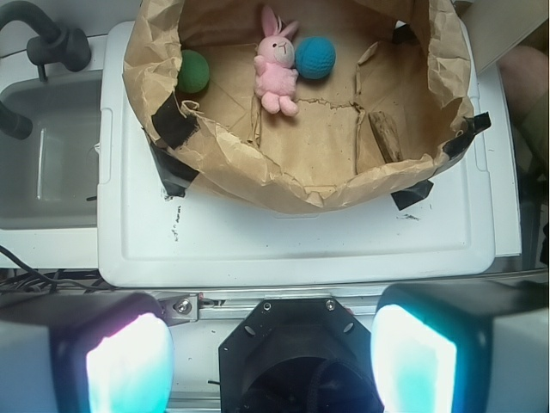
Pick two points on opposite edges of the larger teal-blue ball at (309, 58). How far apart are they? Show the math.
Real size ≈ 4.0 cm
Edge pixels: (295, 58), (335, 58)
Size in the image = 335 - 295 = 40 px
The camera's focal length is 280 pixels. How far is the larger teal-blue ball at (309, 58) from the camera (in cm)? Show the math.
Depth = focal length * real size / size in the image = 280 * 4.0 / 40 = 28.0 cm
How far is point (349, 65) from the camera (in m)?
0.30
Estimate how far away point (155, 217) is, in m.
0.30
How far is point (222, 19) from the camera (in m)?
0.29
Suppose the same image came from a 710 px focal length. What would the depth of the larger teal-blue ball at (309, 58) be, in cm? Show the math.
Depth = focal length * real size / size in the image = 710 * 4.0 / 40 = 71.0 cm
